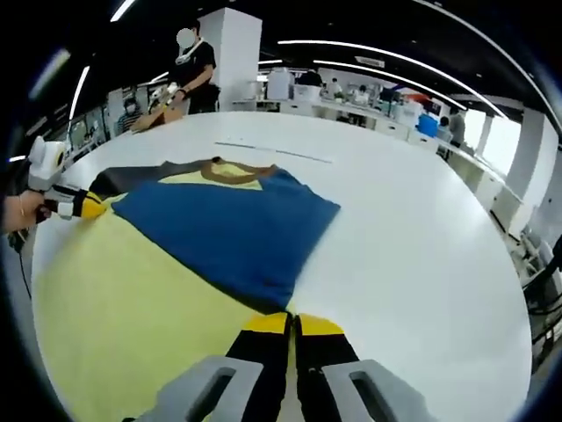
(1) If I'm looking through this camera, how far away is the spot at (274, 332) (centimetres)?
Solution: It's 8.1 cm away.
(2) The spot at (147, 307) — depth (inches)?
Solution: It's about 4.2 in away.
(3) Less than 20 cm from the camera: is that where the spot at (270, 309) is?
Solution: Yes.
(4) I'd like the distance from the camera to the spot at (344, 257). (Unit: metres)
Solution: About 0.165 m from the camera.
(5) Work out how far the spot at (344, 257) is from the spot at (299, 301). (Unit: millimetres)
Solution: Around 61 mm.
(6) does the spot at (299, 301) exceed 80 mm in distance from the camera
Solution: Yes.
